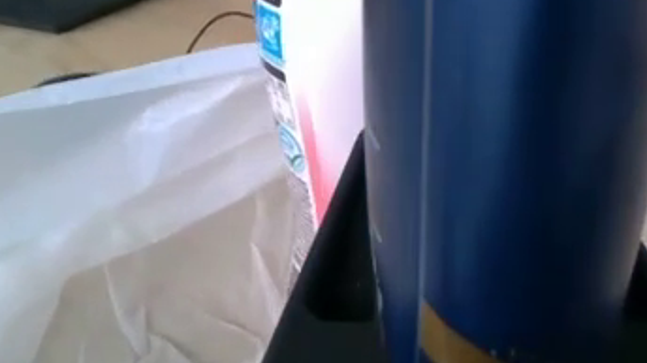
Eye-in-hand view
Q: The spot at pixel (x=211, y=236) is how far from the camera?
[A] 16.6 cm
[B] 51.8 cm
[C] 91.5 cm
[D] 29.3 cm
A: [D] 29.3 cm
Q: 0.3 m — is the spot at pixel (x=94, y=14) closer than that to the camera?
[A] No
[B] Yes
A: [A] No
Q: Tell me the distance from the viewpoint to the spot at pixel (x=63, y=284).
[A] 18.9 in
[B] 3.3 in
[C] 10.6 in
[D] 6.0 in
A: [C] 10.6 in
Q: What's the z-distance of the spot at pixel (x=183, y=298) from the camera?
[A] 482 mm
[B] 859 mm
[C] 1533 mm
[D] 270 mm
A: [D] 270 mm
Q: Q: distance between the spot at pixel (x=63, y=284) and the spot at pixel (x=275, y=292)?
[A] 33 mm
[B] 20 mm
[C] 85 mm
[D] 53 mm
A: [C] 85 mm
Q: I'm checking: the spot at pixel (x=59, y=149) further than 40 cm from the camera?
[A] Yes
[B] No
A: [B] No
